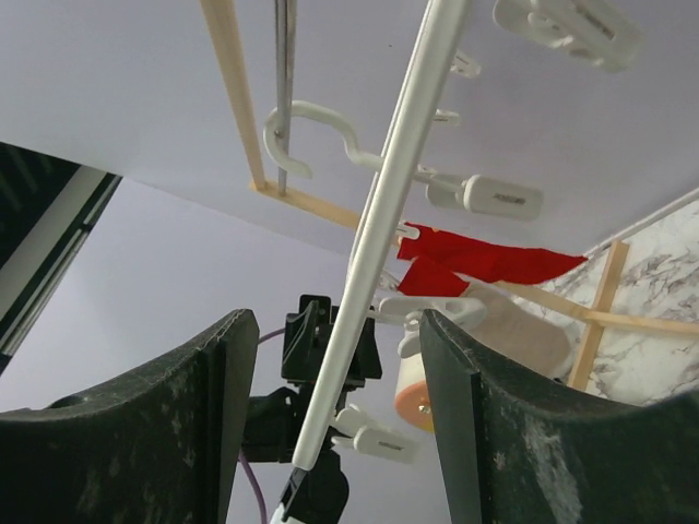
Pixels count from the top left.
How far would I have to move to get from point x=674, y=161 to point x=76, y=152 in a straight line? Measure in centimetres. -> ~107.3 cm
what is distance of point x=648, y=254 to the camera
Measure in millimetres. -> ~660 mm
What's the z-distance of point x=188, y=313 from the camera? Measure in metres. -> ~0.876 m
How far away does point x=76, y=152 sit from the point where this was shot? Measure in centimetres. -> ~88.4 cm
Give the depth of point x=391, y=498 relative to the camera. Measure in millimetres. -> ~829 mm
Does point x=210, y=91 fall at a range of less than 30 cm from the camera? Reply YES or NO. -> NO
